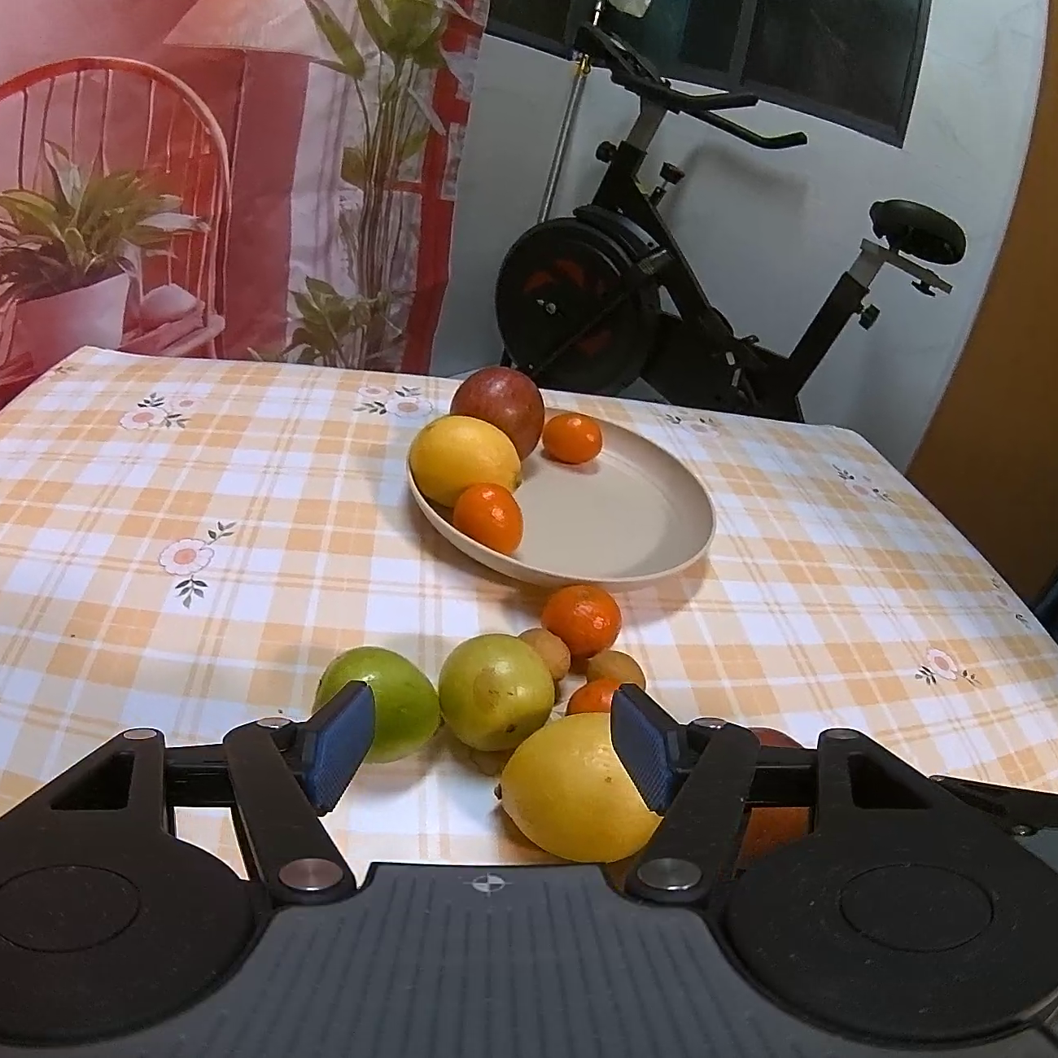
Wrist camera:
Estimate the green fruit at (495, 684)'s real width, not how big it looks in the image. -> 0.044 m.
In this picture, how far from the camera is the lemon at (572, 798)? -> 0.184 m.
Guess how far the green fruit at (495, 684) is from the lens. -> 0.222 m.
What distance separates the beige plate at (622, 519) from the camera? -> 0.385 m.
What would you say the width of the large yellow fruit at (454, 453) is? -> 0.059 m.
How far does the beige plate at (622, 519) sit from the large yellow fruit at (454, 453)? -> 0.122 m.
